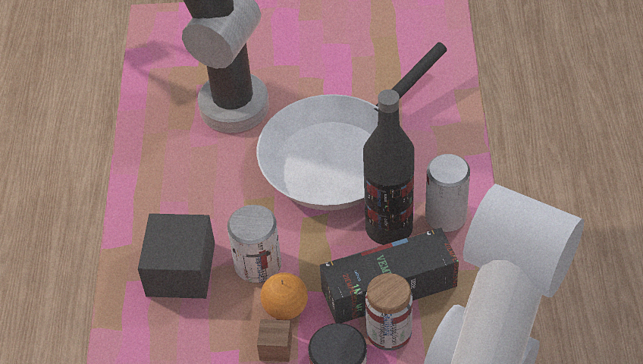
Question: Which is at a greater distance from the camera, the jar located at (389,312) or point (522,231)?
Answer: the jar located at (389,312)

Question: Which one's further back, point (547,243) or the cube located at (274,340)?
Answer: the cube located at (274,340)

Question: I'm trying to figure out if point (514,181) or the can located at (254,243) is closer to the camera. Which?
Answer: the can located at (254,243)

Question: Does point (229,129) fall at a range of less than 3 m from the camera? Yes or no?
Answer: yes

Question: What is the distance between the camera and point (354,152)?
Answer: 1.96 m

Question: What distance is there between point (229,129) and the cube located at (274,340)?
Answer: 0.45 m

